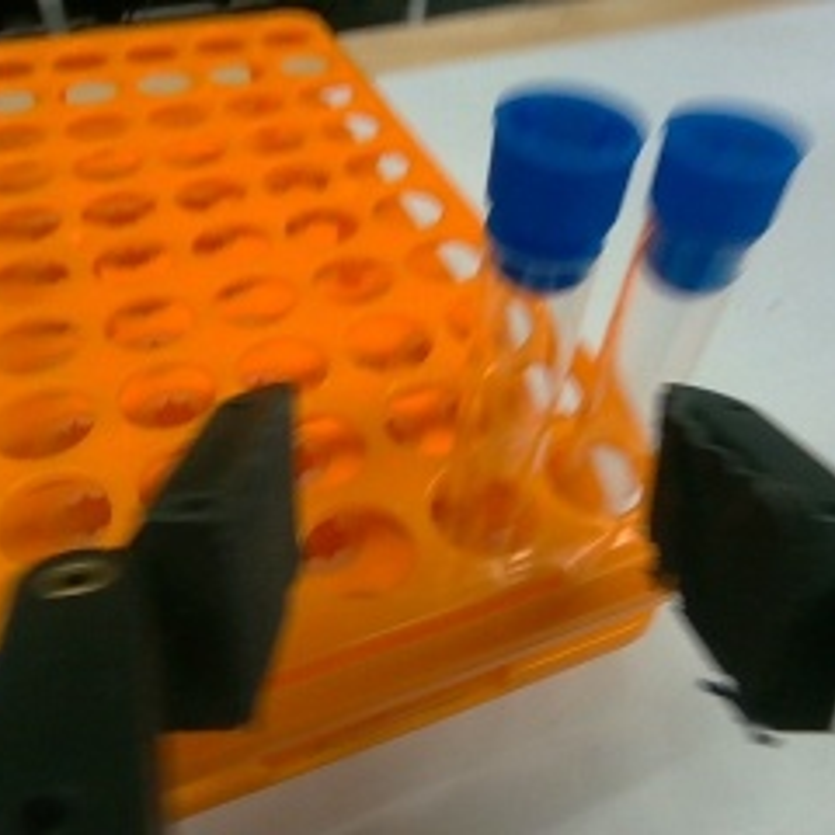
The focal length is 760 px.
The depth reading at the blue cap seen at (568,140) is 3.2 inches.
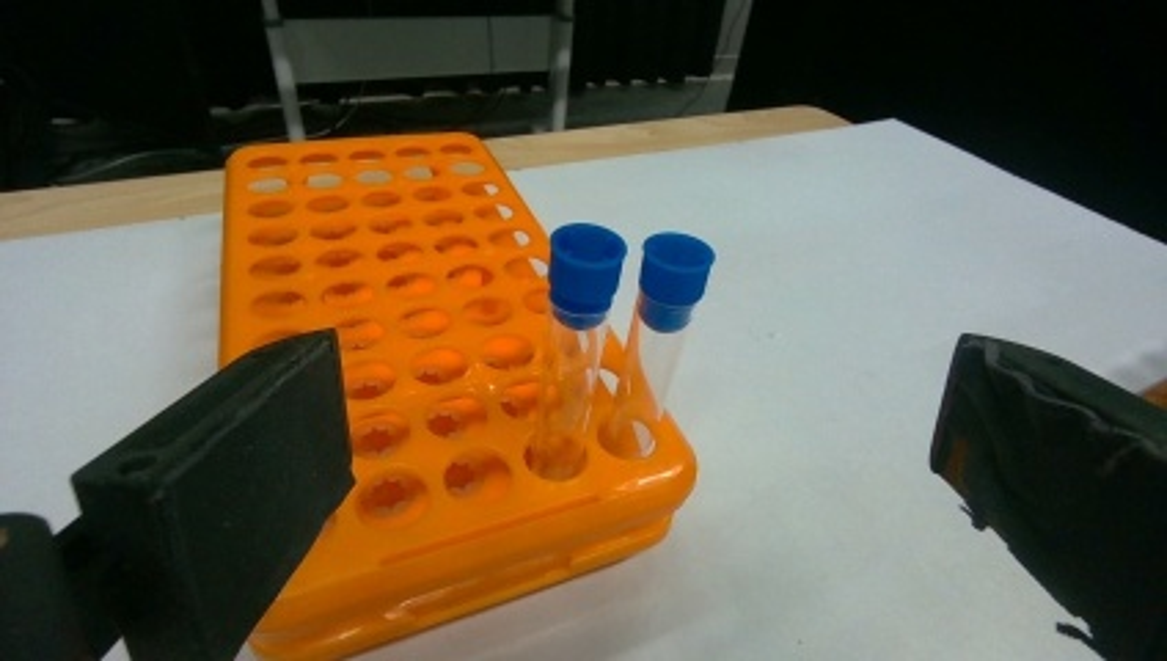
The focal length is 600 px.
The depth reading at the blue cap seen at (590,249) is 5.0 inches.
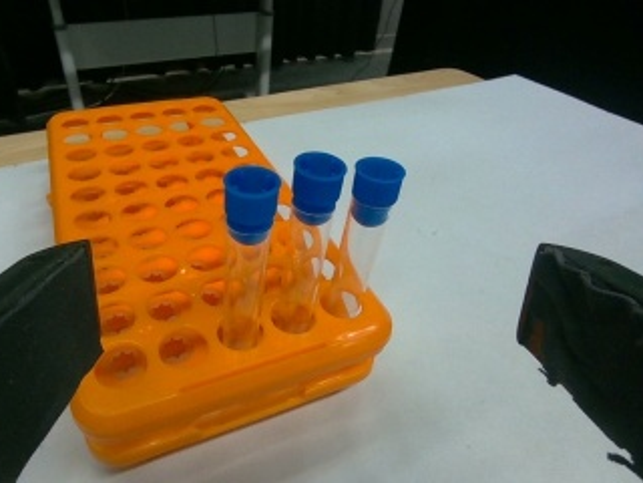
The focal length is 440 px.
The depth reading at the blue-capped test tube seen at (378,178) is 5.5 inches.
